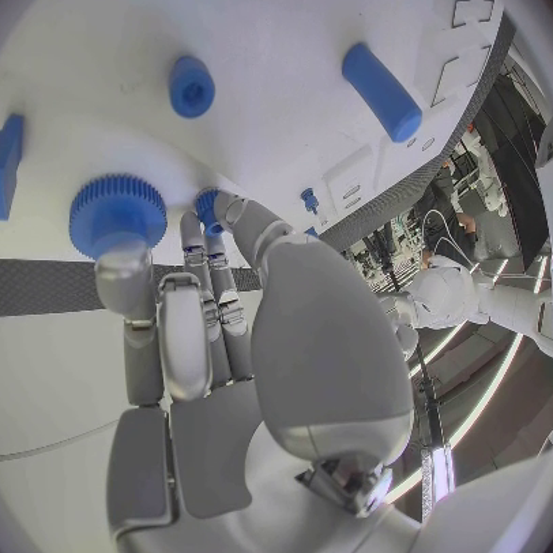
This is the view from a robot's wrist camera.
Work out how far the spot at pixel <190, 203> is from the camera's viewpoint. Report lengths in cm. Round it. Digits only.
11
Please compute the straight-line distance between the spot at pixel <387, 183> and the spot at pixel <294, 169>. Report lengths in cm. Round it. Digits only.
20
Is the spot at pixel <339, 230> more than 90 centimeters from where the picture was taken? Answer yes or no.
no
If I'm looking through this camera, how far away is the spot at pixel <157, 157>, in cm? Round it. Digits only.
7
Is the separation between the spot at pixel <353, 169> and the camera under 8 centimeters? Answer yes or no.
no
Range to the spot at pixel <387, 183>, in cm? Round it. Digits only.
25
